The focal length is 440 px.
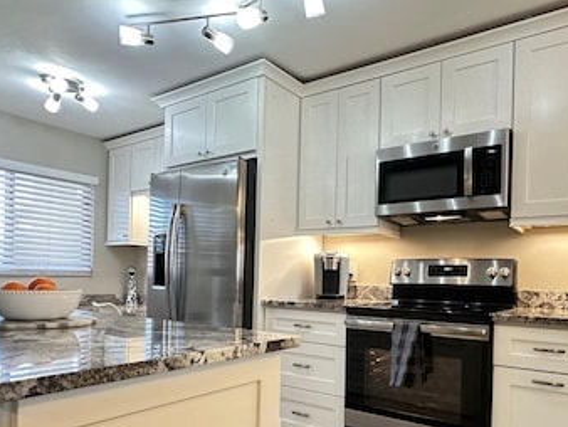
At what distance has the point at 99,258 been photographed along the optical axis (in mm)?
4638

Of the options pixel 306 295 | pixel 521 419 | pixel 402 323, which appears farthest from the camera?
pixel 306 295

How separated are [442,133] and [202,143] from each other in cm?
166

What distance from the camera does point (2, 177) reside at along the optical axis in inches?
162

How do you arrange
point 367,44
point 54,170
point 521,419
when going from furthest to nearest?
point 54,170
point 367,44
point 521,419

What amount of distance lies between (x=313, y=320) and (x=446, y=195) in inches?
42.2

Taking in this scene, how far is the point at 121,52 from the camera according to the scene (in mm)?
3010

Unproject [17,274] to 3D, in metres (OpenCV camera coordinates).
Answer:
(-2.27, 0.57, 4.09)

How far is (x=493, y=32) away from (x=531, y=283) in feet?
4.59

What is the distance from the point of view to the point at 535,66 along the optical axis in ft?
7.54

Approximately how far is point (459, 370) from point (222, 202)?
181 centimetres

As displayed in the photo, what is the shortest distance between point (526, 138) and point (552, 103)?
20 centimetres

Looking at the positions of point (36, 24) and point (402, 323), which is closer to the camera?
point (402, 323)

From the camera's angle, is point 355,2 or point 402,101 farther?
point 402,101

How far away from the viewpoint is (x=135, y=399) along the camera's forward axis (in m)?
0.86

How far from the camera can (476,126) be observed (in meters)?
2.46

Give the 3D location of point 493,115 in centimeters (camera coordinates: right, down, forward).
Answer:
(115, -52, 240)

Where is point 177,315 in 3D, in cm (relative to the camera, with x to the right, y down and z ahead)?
(-74, 74, 317)

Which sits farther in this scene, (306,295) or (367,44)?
(306,295)

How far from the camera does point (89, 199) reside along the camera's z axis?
4661mm

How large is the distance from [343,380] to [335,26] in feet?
6.49

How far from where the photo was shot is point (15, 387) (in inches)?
26.4

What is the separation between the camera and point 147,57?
10.1ft
